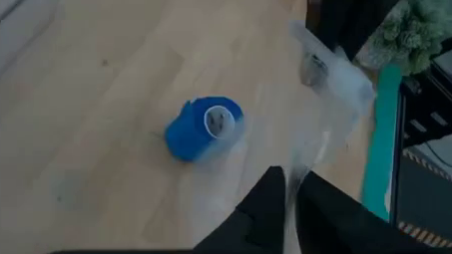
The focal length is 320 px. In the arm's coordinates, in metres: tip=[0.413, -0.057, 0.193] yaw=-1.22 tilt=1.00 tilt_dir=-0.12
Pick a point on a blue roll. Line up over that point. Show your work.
Blue roll: pixel (207, 125)
Going straight down, the gripper lands at: (123, 245)
Error right in the image ≈ 0.033 m
Error up in the image ≈ 0.091 m
Image right, in the arm's axes = (cos(yaw), sin(yaw)) = (cos(-1.22), sin(-1.22)) = (0.344, -0.939)
Image up, in the arm's axes = (-sin(yaw), cos(yaw)) = (0.939, 0.344)
Move = error right · image right + error up · image up = 0.033 · (0.344, -0.939) + 0.091 · (0.939, 0.344) = (0.097, 0.000) m
Goal = tip + move = (0.413, -0.057) + (0.097, 0.000) = (0.510, -0.057) m
Distance to move = √(0.097² + 0.000²) = 0.097 m
Lined up before the move (within 0.02 m)? 0.097 ≥ 0.02, so no
